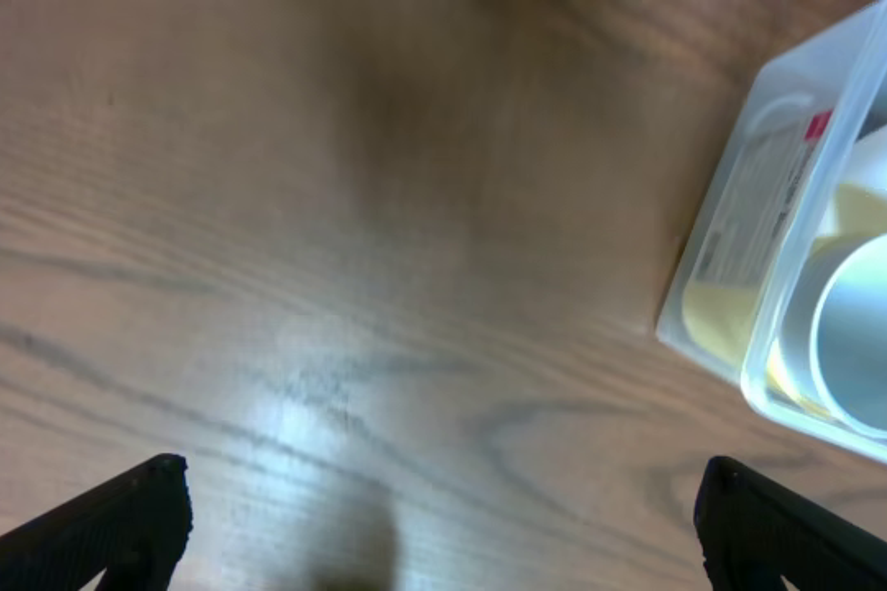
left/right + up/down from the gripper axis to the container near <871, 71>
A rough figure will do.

right: 16 cm, up: 6 cm

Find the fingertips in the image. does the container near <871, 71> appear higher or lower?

higher

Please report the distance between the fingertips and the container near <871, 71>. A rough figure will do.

22 cm

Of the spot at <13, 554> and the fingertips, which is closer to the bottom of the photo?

the spot at <13, 554>

